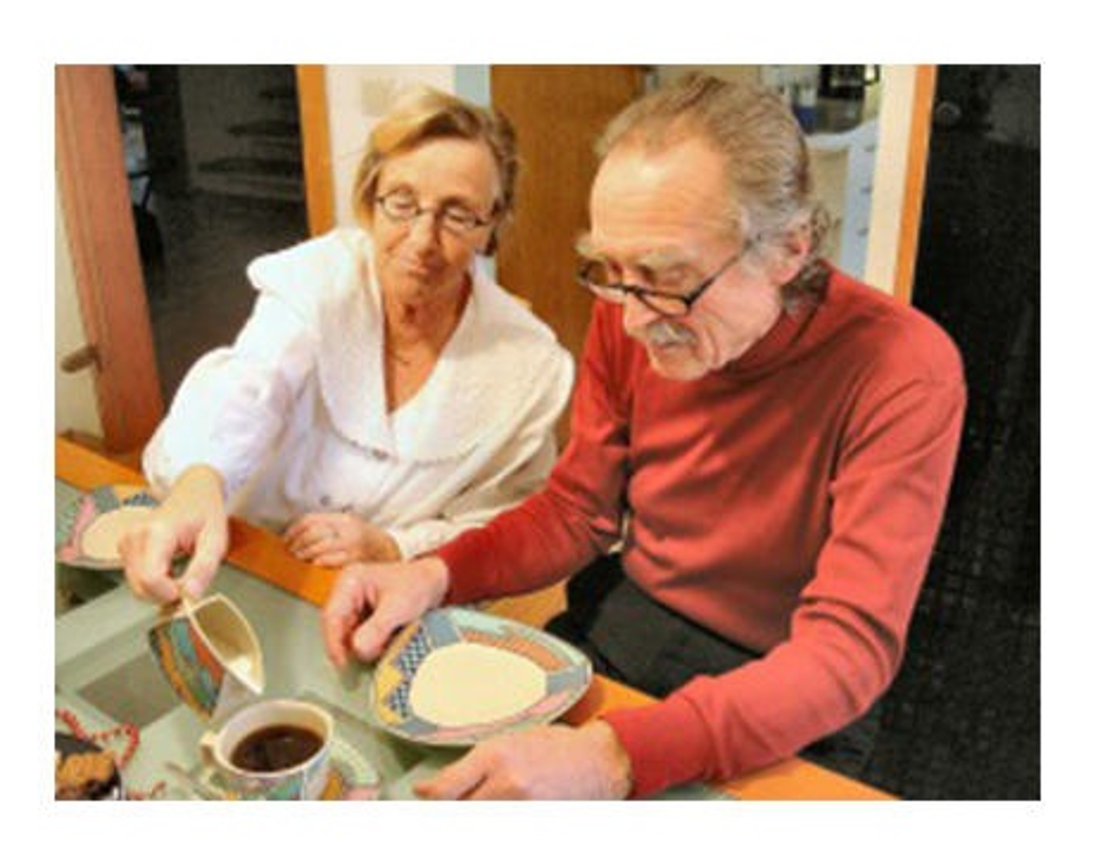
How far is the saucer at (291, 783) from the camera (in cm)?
71.3
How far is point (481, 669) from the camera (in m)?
0.809
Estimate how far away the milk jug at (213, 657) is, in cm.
71.0
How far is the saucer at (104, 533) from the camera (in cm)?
102.1
